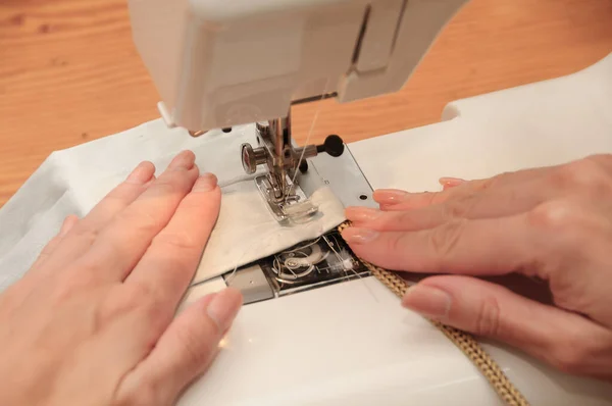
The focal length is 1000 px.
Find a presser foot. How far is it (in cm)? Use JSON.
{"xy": [287, 204], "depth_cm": 40.3}
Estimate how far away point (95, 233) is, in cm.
39.0
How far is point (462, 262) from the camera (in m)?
0.36
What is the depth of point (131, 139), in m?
0.45
